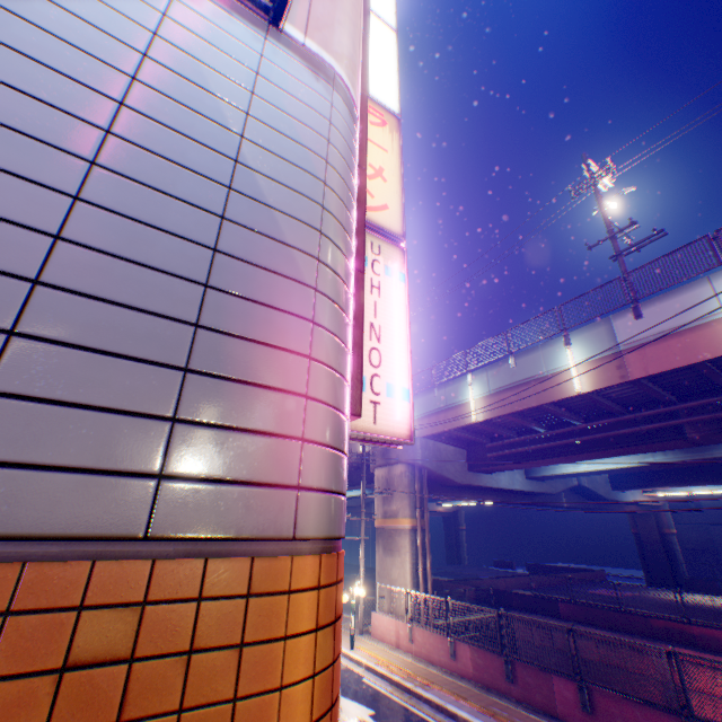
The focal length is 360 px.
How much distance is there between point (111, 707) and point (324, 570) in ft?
3.42

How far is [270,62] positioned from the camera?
3268mm

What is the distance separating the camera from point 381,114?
7430 mm

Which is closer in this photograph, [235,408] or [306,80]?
[235,408]

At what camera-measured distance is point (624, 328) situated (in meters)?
12.7

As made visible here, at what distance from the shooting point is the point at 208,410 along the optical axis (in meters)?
1.95

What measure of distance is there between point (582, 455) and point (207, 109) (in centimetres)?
1910

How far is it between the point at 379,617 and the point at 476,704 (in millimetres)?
6782

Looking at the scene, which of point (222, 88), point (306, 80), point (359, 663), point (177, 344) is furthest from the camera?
point (359, 663)

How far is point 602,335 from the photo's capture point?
1329cm

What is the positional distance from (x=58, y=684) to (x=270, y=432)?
1239 millimetres

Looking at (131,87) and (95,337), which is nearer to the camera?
(95,337)

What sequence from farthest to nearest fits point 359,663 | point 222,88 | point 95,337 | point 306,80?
point 359,663, point 306,80, point 222,88, point 95,337

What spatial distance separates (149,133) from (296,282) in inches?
51.6

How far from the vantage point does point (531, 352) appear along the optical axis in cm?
1563

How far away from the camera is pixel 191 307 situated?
6.88 feet

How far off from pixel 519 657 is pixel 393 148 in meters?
14.2

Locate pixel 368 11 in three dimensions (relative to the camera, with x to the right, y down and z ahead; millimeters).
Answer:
(139, -6597, 6820)

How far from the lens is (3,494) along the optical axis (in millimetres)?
1426

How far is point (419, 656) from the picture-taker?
14.1 meters

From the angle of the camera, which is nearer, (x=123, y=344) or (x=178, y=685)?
(x=178, y=685)

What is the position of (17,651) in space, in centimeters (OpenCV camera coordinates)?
(-125, 105, 131)

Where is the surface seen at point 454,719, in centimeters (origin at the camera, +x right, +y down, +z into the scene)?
(258, 995, 1002)
